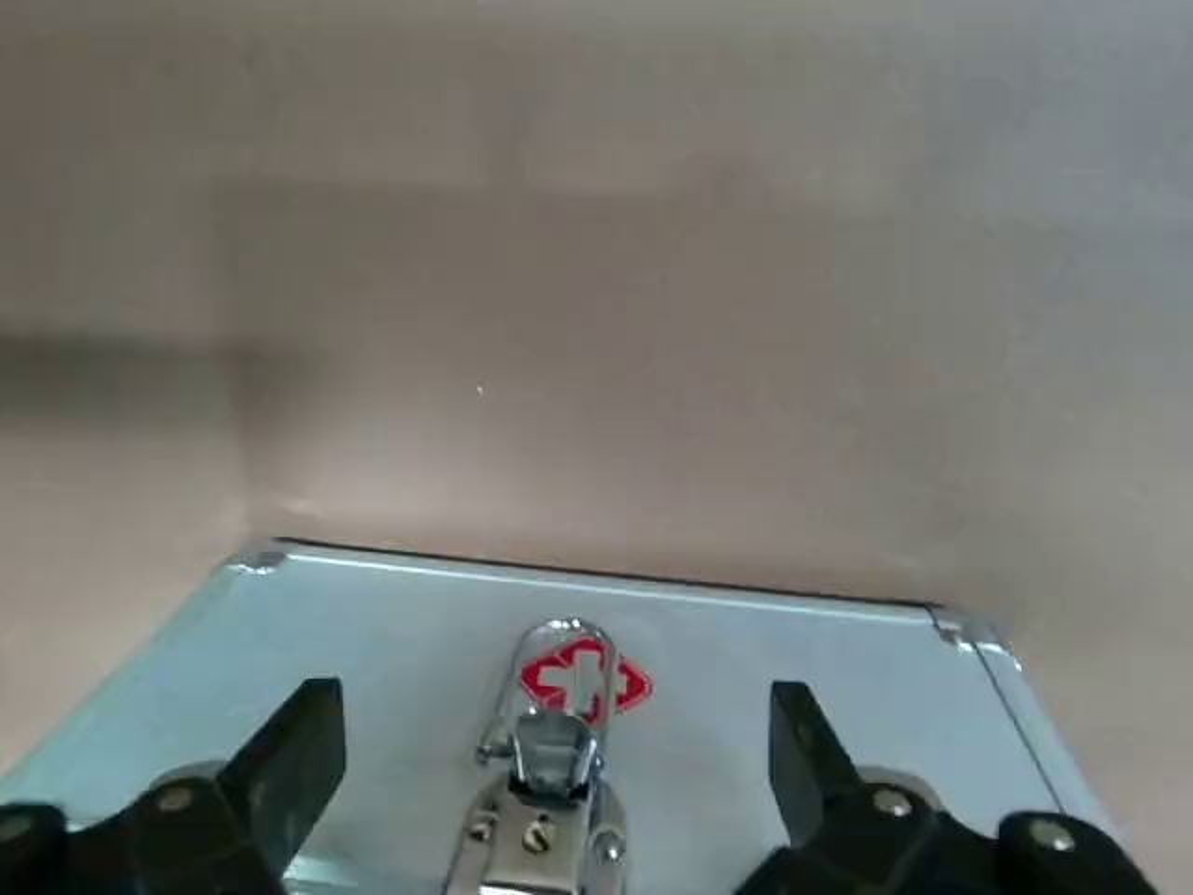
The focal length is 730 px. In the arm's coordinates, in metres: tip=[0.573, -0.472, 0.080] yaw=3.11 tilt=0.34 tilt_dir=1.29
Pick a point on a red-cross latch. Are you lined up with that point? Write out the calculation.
Red-cross latch: pixel (562, 690)
Going straight down, the gripper lands at: (561, 692)
Gap right in the image ≈ -0.003 m
Gap up in the image ≈ -0.021 m
Image right, in the arm's axes = (cos(yaw), sin(yaw)) = (cos(3.11), sin(3.11)) = (-1.000, 0.032)
Image up, in the arm's axes = (-sin(yaw), cos(yaw)) = (-0.032, -1.000)
Move = gap right × image right + gap up × image up = -0.003 × (-1.000, 0.032) + (-0.021) × (-0.032, -1.000) = (0.004, 0.021) m
Target = tip + move = (0.573, -0.472) + (0.004, 0.021) = (0.577, -0.451) m
Distance to move = √(0.004² + 0.021²) = 0.021 m
Lined up (within 0.02 m)? 0.021 ≥ 0.02, so no
